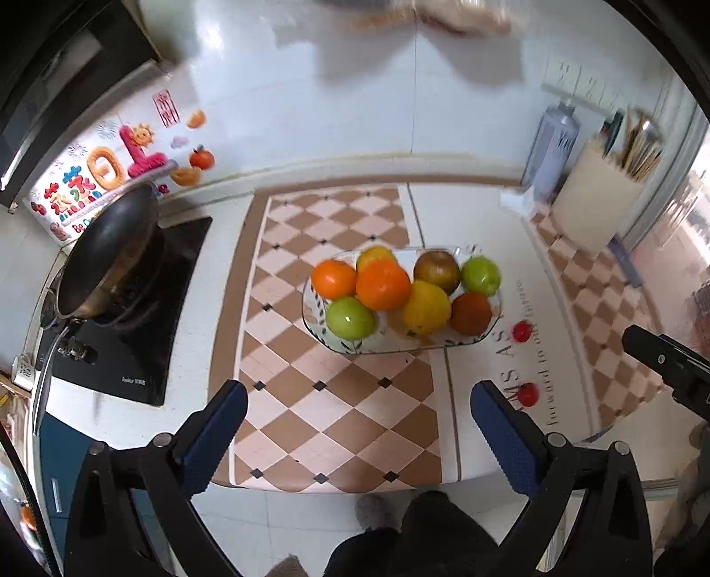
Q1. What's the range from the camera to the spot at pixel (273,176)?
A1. 51.8 cm or so.

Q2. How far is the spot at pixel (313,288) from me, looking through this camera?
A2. Roughly 38.2 cm from the viewpoint.

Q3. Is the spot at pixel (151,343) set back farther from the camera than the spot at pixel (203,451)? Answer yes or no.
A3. Yes.

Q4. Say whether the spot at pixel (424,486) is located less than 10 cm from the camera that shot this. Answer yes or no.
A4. No.

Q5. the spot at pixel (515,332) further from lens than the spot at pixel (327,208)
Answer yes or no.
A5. No.

